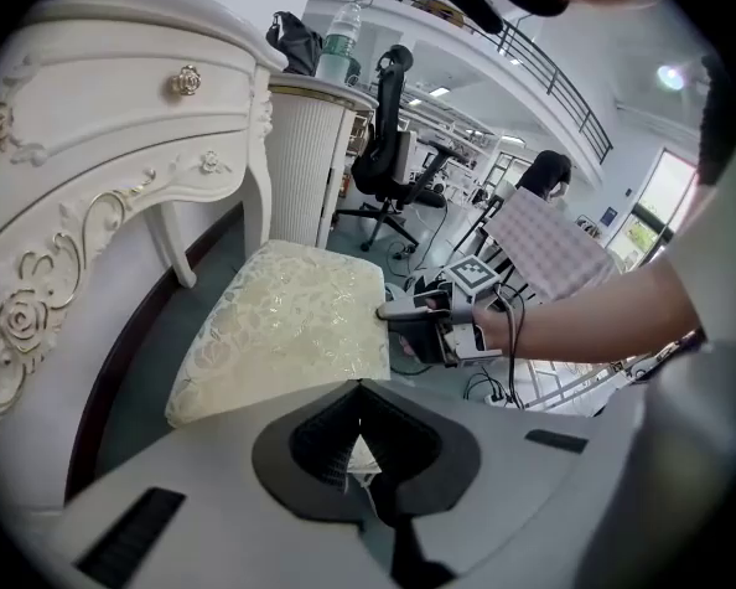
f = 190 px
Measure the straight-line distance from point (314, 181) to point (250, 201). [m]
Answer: 0.323 meters
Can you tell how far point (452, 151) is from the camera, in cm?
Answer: 74.8 centimeters
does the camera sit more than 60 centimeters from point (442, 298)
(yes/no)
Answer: no
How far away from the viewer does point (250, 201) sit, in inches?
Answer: 14.8 inches
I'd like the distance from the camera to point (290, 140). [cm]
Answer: 46.9 centimeters
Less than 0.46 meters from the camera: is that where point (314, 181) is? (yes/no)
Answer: no
